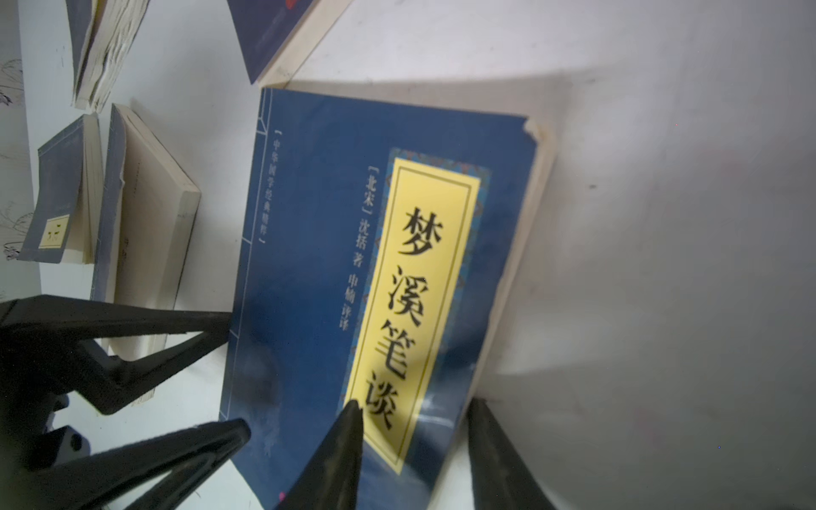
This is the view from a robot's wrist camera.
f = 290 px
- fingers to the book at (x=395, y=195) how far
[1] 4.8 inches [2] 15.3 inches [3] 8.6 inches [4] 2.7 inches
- [4]
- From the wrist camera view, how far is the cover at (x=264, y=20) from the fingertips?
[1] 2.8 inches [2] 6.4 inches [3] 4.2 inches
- [2]
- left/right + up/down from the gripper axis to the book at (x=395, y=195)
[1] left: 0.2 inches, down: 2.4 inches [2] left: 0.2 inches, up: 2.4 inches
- [2]
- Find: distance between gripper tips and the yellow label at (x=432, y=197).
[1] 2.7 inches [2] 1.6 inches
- [1]
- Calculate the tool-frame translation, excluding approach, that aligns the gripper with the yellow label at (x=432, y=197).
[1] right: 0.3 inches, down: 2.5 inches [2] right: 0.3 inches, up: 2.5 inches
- [2]
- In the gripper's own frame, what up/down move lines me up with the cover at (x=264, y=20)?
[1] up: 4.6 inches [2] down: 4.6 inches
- [1]
